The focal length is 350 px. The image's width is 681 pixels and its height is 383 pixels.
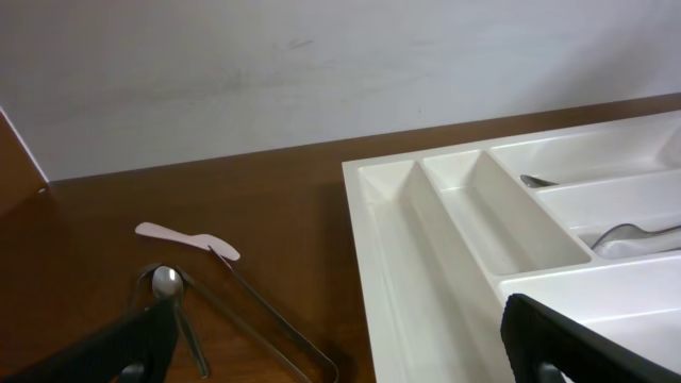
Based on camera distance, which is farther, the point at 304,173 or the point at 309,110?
the point at 309,110

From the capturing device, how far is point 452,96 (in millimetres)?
593

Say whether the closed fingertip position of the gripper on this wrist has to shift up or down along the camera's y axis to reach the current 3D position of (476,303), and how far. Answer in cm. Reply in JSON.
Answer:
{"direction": "down", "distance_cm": 5.4}

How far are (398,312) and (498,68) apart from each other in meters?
0.466

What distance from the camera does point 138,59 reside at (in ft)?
1.796

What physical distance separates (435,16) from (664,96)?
1.413ft

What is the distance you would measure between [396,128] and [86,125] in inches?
21.37

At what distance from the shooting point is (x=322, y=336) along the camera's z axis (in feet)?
0.945

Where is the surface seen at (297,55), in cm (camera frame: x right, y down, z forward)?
(-7.2, -21.9, 55.4)

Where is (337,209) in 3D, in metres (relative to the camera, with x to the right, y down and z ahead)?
(-0.005, 0.021, 0.443)

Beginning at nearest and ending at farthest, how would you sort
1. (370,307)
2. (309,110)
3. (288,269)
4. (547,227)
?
1. (370,307)
2. (547,227)
3. (288,269)
4. (309,110)

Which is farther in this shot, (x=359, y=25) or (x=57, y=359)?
(x=359, y=25)

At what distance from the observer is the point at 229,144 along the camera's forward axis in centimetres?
62.1

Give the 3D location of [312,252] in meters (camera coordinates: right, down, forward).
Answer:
(-0.033, 0.066, 0.380)

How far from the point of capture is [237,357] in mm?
282

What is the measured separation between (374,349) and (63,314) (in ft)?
1.095

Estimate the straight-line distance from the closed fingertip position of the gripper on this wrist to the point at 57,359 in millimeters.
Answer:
61

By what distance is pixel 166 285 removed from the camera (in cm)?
34.1

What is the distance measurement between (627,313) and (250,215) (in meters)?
0.398

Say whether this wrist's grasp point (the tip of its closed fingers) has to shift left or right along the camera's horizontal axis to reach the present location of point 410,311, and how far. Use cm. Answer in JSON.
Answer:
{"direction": "right", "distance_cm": 6.0}

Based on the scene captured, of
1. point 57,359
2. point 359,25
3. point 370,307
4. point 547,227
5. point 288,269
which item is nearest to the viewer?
point 57,359

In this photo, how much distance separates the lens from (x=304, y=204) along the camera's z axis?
0.461m

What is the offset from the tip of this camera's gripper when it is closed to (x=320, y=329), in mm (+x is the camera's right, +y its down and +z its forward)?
(-17, 83, 199)

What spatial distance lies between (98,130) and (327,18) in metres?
0.441

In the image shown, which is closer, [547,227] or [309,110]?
[547,227]

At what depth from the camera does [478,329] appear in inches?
10.45

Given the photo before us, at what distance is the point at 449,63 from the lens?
1.857ft
